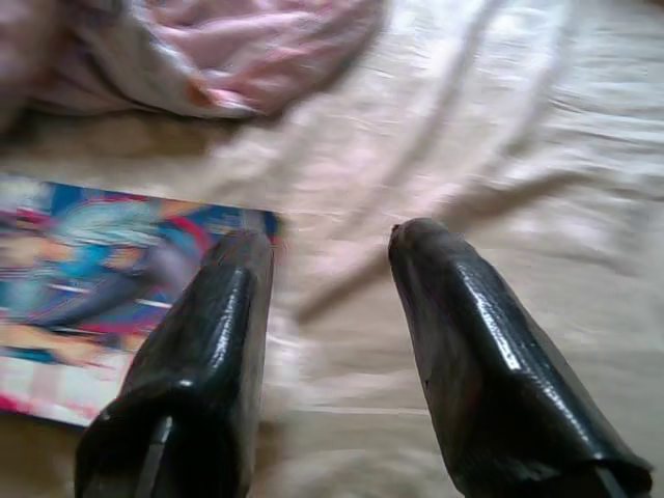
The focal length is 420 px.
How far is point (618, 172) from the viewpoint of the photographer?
0.358 meters

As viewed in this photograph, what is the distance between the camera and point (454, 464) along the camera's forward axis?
69 millimetres

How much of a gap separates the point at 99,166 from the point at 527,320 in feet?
1.159

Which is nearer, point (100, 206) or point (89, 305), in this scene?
point (89, 305)

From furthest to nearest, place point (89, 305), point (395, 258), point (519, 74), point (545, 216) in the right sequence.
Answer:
point (519, 74), point (545, 216), point (89, 305), point (395, 258)

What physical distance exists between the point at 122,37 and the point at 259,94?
11.2 centimetres

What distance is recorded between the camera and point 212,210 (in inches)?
11.41

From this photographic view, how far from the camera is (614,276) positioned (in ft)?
0.984

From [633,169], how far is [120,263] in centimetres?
42.1

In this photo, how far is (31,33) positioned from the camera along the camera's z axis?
310mm

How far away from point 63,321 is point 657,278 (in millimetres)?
402

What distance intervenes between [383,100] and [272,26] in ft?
0.413

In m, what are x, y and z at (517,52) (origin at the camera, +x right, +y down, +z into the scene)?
(0.204, -0.215, 0.453)

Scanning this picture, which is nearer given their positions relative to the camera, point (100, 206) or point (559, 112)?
point (100, 206)

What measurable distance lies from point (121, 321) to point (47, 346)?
0.041 metres

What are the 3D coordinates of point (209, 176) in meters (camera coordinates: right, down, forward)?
(-0.098, -0.055, 0.325)

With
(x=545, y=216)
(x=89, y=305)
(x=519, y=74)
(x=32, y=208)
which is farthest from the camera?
(x=519, y=74)

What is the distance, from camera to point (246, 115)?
356mm

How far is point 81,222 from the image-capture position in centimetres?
28.5

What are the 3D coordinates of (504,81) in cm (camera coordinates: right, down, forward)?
(17.6, -17.0, 42.2)

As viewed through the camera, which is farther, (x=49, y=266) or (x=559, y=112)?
(x=559, y=112)

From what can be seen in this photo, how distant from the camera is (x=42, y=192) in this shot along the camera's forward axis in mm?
298

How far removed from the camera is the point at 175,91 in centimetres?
33.4
